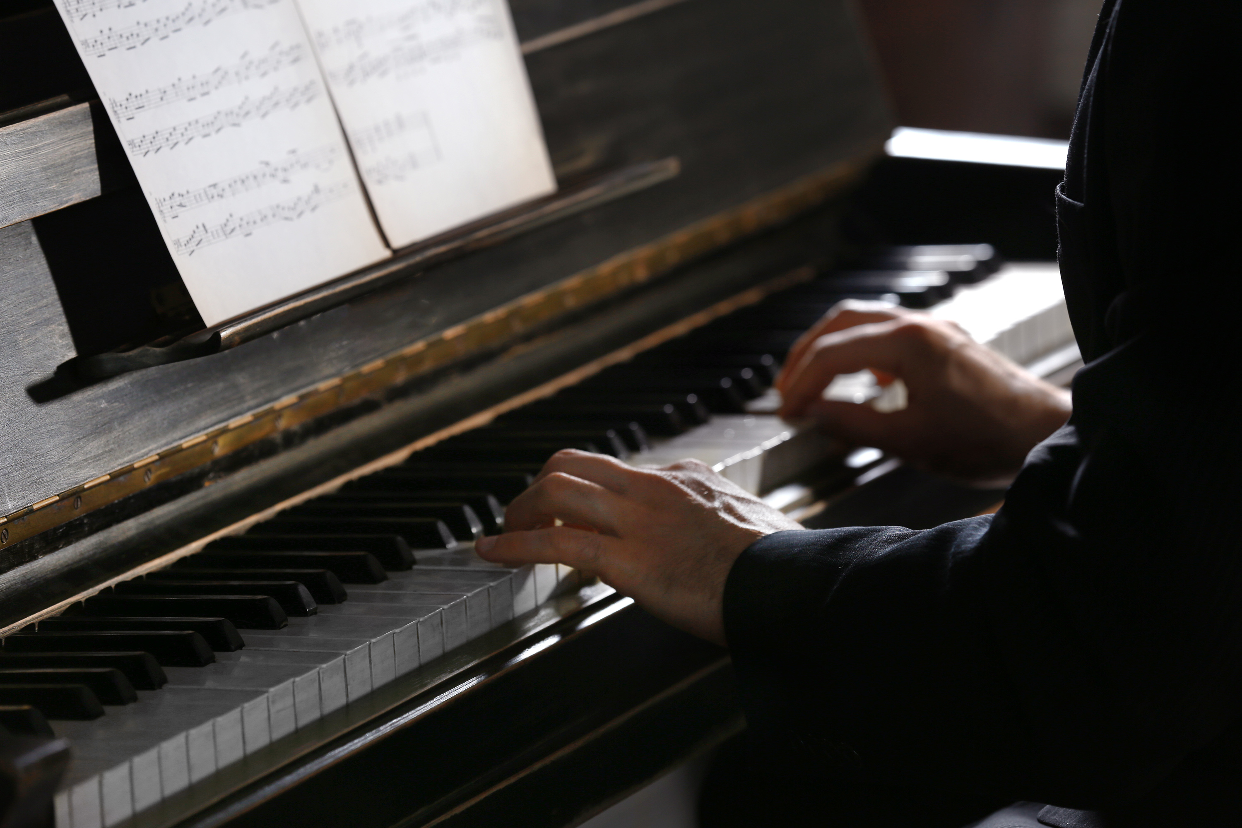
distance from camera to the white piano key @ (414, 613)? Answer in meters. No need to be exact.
0.66 m
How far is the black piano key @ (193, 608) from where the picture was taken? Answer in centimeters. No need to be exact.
67 cm
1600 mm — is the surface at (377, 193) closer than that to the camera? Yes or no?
Yes
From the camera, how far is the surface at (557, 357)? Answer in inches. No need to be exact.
36 in
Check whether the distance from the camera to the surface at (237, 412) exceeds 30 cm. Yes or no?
Yes
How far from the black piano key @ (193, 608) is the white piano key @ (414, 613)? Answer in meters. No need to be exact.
0.08 m
